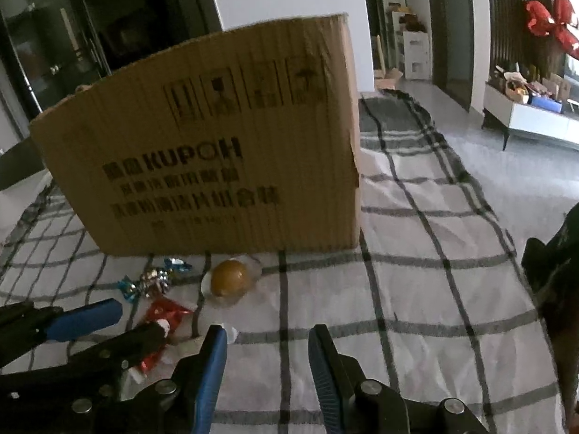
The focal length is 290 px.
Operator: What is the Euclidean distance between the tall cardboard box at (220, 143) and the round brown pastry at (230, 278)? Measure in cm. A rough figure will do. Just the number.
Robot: 9
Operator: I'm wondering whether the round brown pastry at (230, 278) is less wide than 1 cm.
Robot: no
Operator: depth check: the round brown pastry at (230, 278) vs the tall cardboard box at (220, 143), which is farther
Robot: round brown pastry
